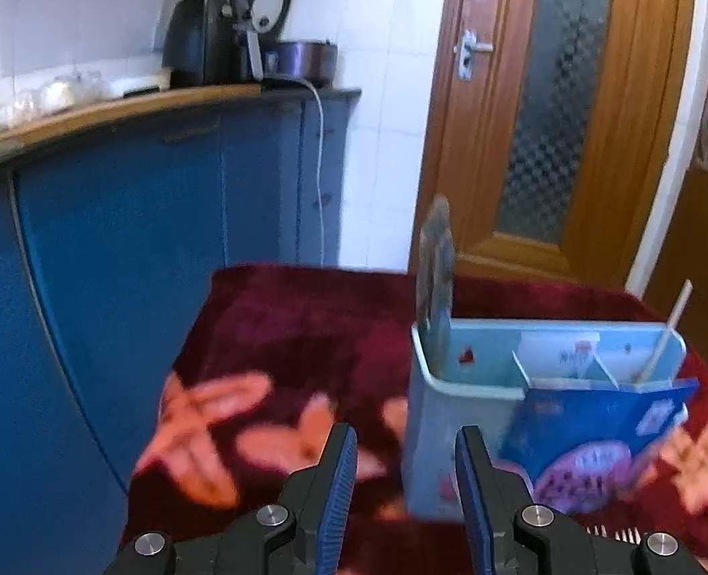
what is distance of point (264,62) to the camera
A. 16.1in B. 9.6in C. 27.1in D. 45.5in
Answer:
D. 45.5in
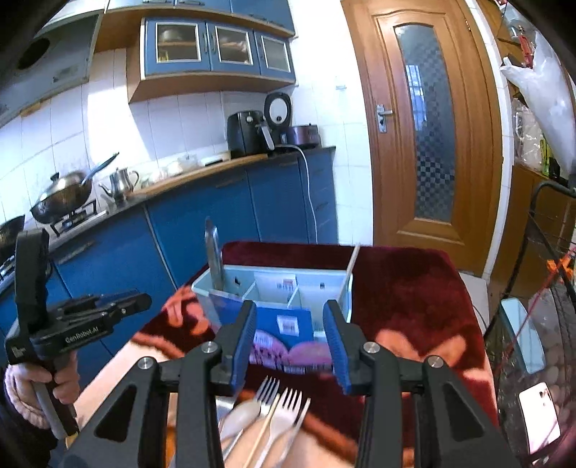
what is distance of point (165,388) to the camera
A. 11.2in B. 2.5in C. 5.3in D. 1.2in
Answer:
B. 2.5in
